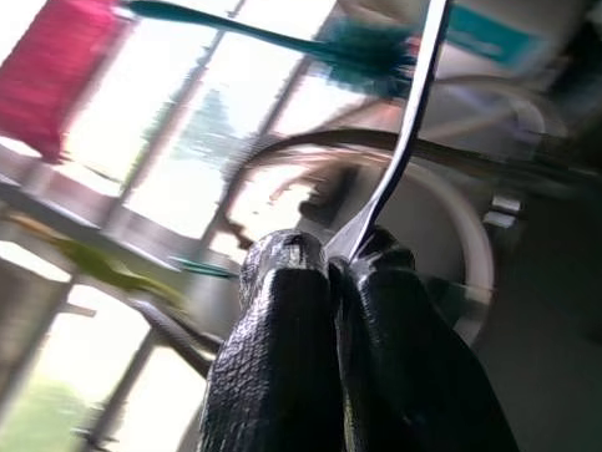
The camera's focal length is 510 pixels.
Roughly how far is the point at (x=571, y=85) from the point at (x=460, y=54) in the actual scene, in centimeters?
11.2 centimeters.
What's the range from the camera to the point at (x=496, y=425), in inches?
2.4 inches.
